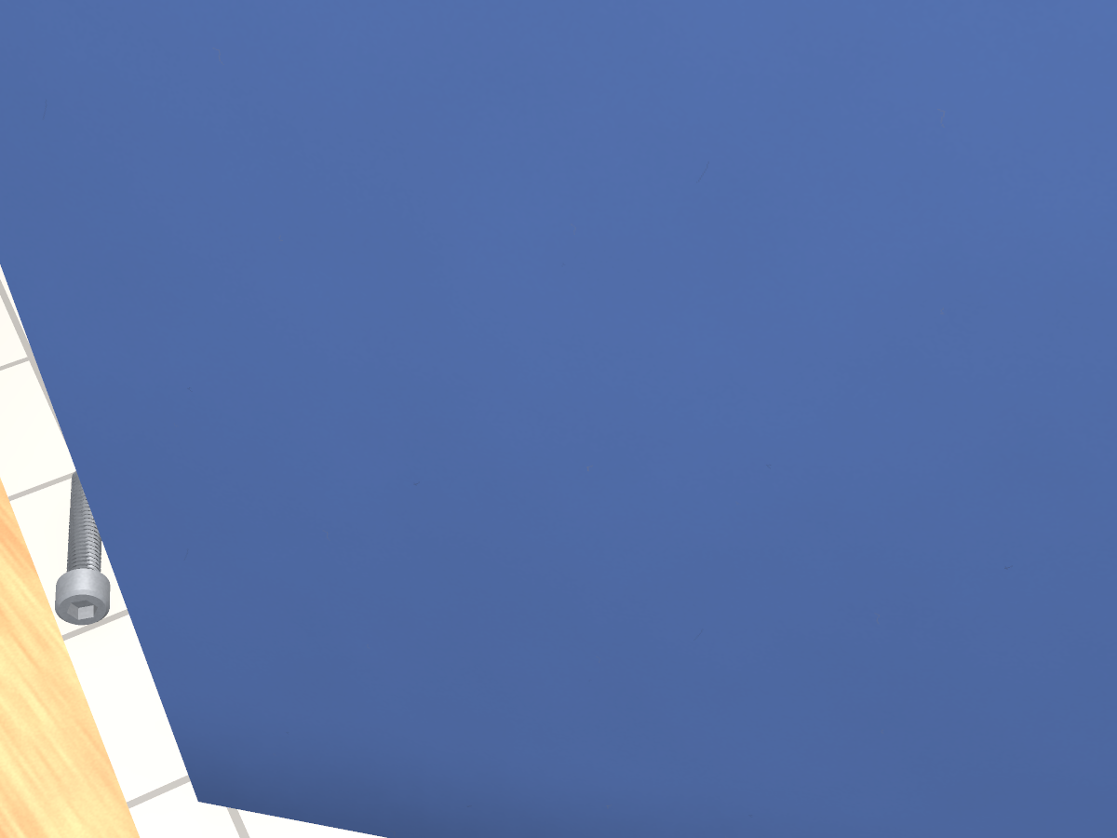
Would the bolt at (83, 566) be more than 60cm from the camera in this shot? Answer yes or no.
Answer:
no
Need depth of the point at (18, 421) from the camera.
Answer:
43.5cm
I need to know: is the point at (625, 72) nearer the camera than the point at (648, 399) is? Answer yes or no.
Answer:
yes
